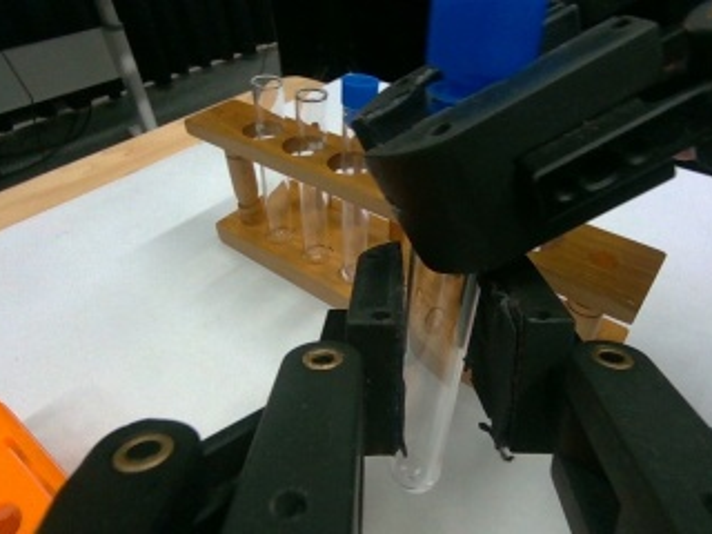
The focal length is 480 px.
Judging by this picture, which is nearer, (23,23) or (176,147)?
(176,147)

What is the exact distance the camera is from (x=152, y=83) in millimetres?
2116

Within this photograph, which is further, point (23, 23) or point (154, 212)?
point (23, 23)

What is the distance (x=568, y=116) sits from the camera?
0.208 feet

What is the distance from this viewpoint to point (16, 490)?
15.7 cm

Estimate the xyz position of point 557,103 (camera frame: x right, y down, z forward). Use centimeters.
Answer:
(2.7, -2.2, 6.3)

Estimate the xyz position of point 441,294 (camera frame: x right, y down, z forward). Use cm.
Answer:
(1.5, 0.5, 8.1)

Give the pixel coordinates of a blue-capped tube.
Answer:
[359, 167]

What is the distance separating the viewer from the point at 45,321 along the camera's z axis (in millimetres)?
280

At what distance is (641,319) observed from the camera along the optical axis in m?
0.254

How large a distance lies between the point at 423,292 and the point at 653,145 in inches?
1.60

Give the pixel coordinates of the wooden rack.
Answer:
(283, 143)

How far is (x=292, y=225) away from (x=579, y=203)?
25.2cm

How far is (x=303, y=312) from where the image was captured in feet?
0.895

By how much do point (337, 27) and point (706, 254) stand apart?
1168 mm

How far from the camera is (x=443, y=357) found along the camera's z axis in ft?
0.283

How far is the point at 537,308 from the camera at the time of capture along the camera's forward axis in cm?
7.3

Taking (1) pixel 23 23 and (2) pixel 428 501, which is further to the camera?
(1) pixel 23 23

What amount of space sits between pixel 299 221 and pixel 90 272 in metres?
0.131
